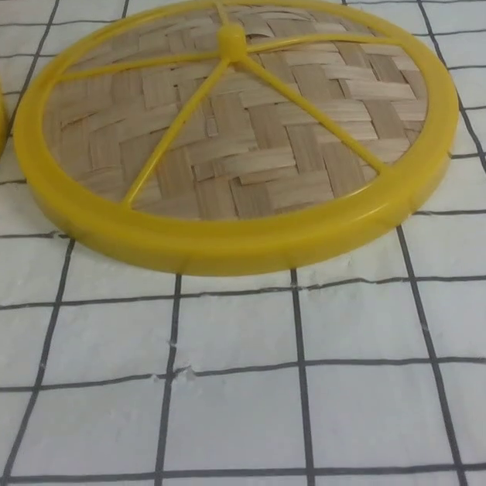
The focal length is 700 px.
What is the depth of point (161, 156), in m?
0.314
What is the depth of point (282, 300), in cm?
28.1
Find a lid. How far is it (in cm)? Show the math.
Pixel: (237, 137)
Edge pixels: (15, 144), (457, 127)
Size in pixels = √((457 - 15)² + (144 - 127)²) = 442 px
Physical size ≈ 21.2 cm
Distance from the camera = focal length · physical size / size in pixels = 700 · 21.2 / 442 = 33.6 cm
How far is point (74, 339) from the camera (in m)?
0.273
